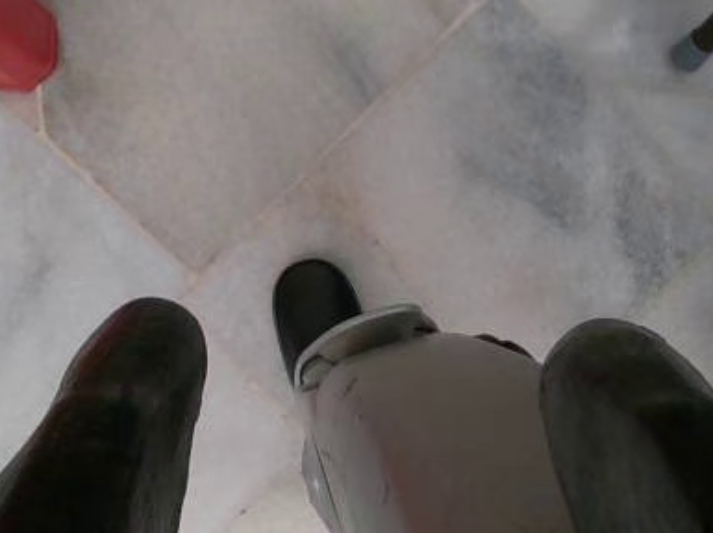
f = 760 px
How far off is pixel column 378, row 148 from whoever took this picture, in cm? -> 61.3 cm
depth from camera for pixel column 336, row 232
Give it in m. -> 0.613 m
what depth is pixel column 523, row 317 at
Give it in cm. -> 62.4 cm
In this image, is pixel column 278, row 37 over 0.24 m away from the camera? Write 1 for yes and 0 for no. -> 1
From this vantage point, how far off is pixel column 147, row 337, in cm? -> 9.1 cm
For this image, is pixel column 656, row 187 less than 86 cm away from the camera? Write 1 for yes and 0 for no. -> 1
